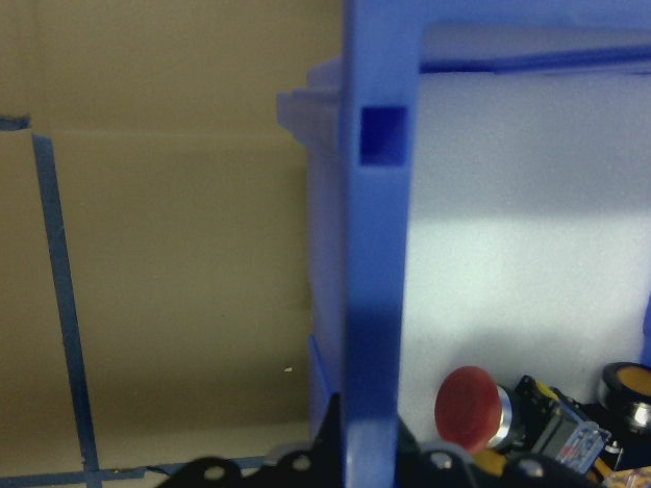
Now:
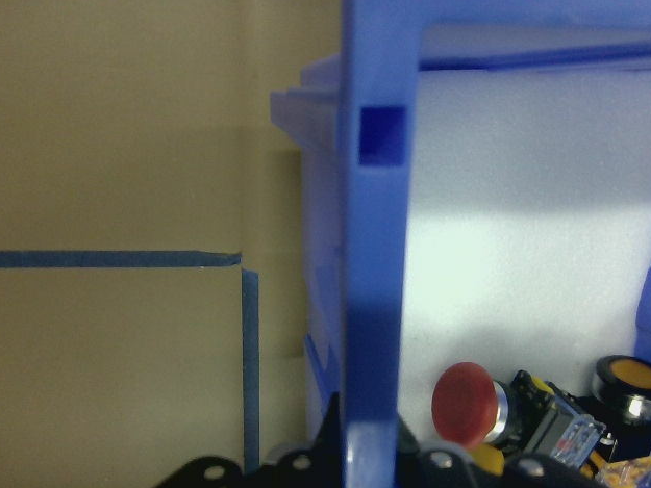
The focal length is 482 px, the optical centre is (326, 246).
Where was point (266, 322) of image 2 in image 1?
[68, 191]
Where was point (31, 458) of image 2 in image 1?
out of view
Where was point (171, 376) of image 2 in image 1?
out of view
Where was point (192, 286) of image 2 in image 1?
out of view
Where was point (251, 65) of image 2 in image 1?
out of view
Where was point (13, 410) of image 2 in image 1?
out of view
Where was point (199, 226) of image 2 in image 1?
out of view
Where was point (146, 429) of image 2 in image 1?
out of view
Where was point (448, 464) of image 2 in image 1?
on the gripper
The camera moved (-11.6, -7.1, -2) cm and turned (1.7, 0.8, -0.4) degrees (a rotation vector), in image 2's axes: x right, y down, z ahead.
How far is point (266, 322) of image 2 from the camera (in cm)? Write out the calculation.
In image 1: (68, 191)
Lens distortion: small
Corrected for the turn = (68, 191) rotated by (-1.7, -0.8, 0.4) degrees = (60, 203)
Shift in x = 60 - 266 = -206 px
Pixels from centre = 60 - 326 = -266 px
Depth = (focal length * move right - pixels from centre * move ahead) / shift = (482 * (-11.6) - (-266) * (-2)) / (-206) = (-5591.2 - 532) / (-206) = -6123.2 / (-206) = 29.7 cm
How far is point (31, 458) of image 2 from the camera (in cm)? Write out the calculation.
In image 1: out of view, so can't triangulate
Depth ~ 29.4 cm
